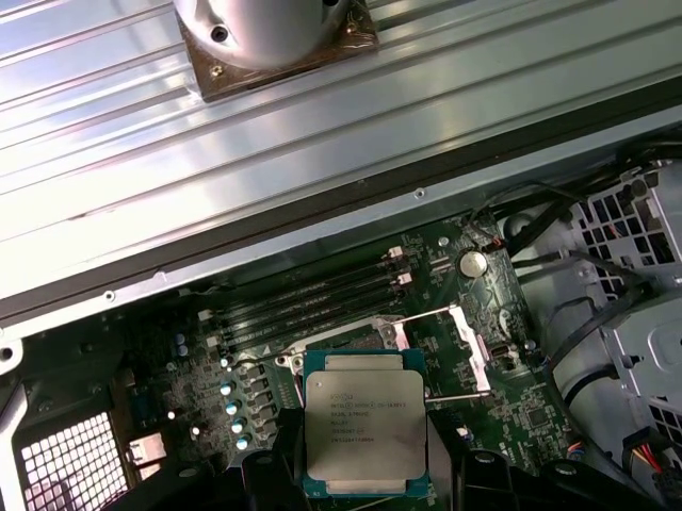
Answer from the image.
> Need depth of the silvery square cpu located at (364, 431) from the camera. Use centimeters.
Looks like 14.9 cm.
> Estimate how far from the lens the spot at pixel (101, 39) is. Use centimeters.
I'd estimate 34.3 cm.
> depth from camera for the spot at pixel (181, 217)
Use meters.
0.331 m or so.
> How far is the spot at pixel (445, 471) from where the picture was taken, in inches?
Maybe 4.4 in.
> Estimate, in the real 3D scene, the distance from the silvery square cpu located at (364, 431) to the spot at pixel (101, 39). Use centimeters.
About 37.3 cm apart.
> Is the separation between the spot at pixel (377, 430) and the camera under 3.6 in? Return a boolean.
False
